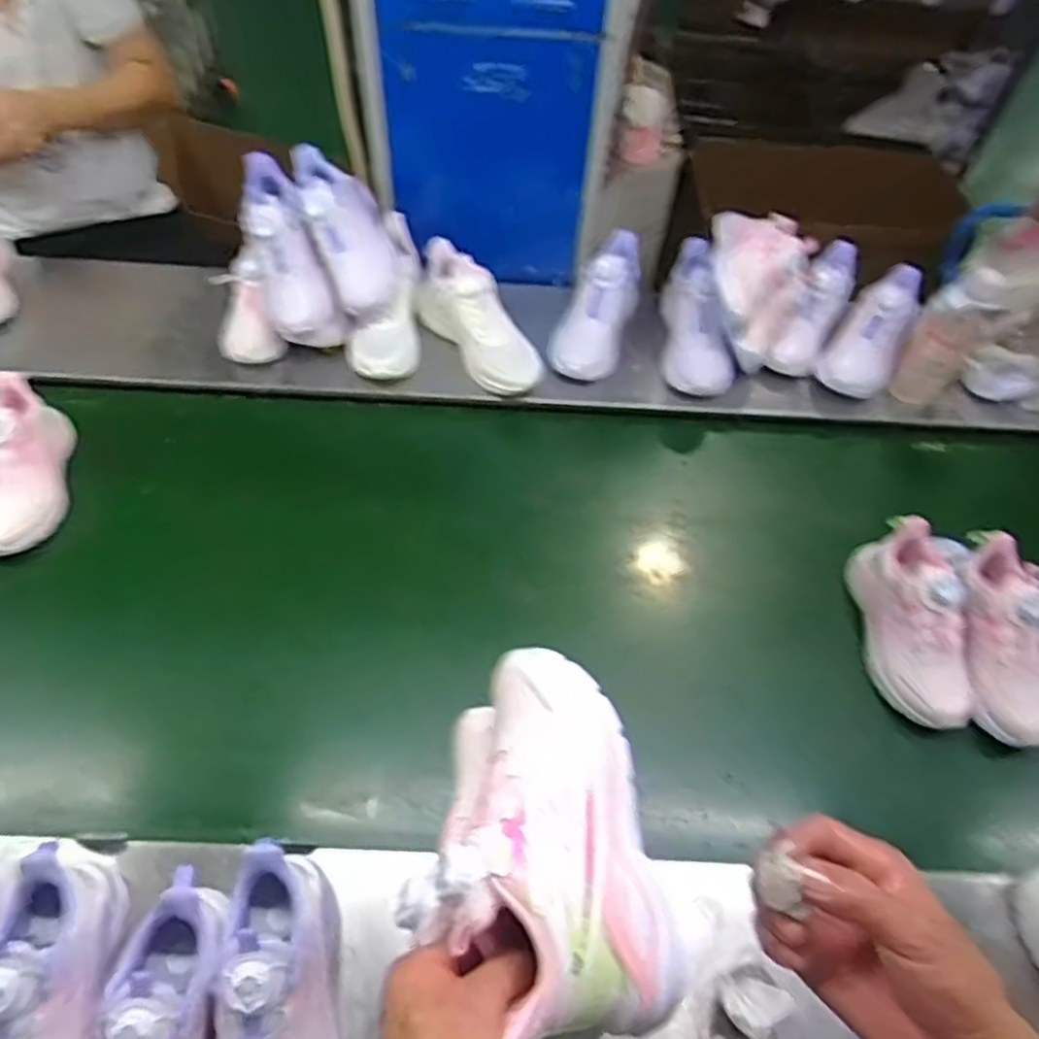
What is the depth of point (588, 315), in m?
0.975
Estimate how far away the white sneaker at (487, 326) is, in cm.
100.0
